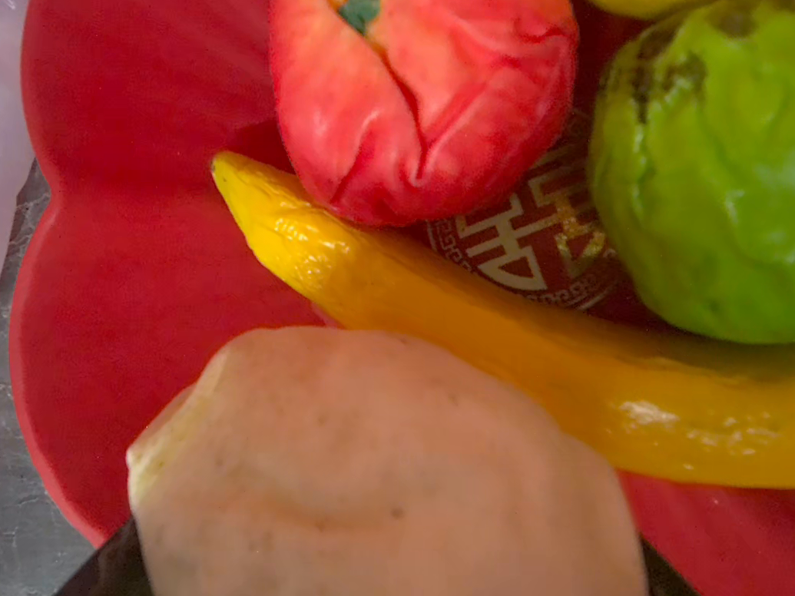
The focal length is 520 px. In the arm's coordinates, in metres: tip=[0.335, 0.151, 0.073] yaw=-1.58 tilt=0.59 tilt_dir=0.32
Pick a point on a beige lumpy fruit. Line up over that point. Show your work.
Beige lumpy fruit: at (379, 500)
Where the gripper would land: (359, 532)
Gap right in the picture: about 0.008 m
Gap up in the picture: about 0.016 m
Picture right, in the arm's axes = (cos(yaw), sin(yaw)) = (cos(-1.58), sin(-1.58)) = (-0.009, -1.000)
Picture up, in the arm's axes = (-sin(yaw), cos(yaw)) = (1.000, -0.009)
Move = gap right * picture right + gap up * picture up = 0.008 * (-0.009, -1.000) + 0.016 * (1.000, -0.009) = (0.016, -0.008) m
New position = tip + move = (0.335, 0.151) + (0.016, -0.008) = (0.351, 0.143) m
Distance to move = sqrt(0.016^2 + (-0.008)^2) = 0.018 m
Lined up before the move (within 0.02 m)? 0.018 < 0.02, so yes
